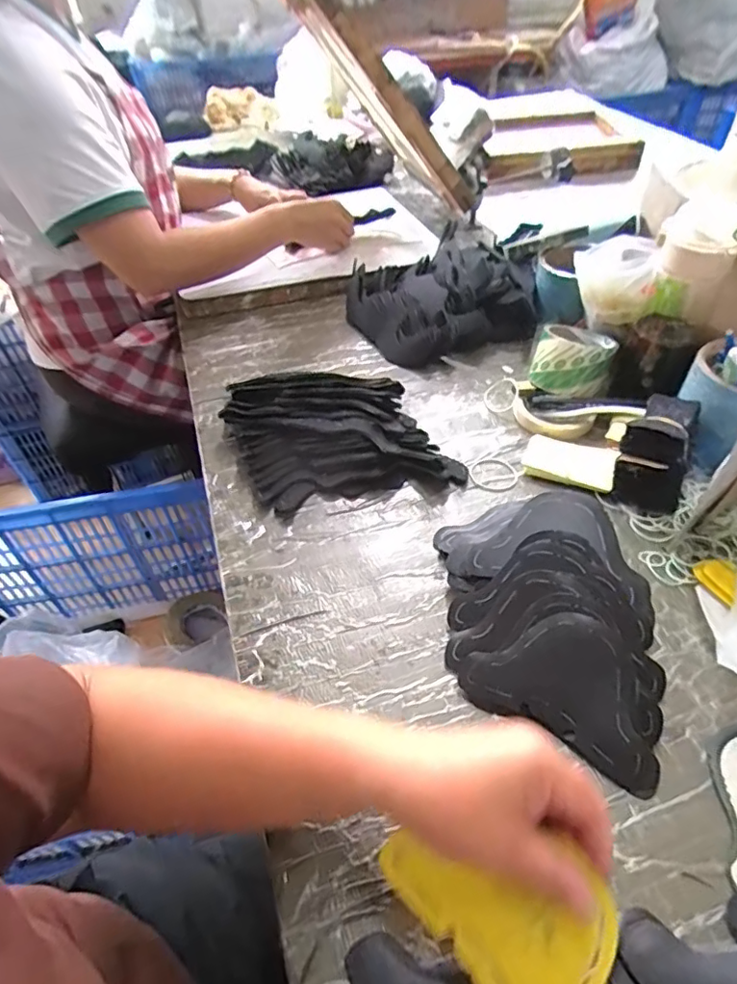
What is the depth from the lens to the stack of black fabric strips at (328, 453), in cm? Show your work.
Edge pixels: (257, 501), (464, 465)
Actual span across the view: about 23.3 cm
Span in the image = sqrt((464 - 257)^2 + (501 - 465)^2) = 210 px
Focal length: about 540 px
Distance = focal length * actual span / span in the image = 540 * 23.3 / 210 = 59.9 cm
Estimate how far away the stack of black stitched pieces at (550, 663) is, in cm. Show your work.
Edge pixels: (591, 496), (591, 768)
Actual span across the view: about 22.0 cm
Span in the image = 768 - 496 = 272 px
Distance = focal length * actual span / span in the image = 540 * 22.0 / 272 = 43.7 cm
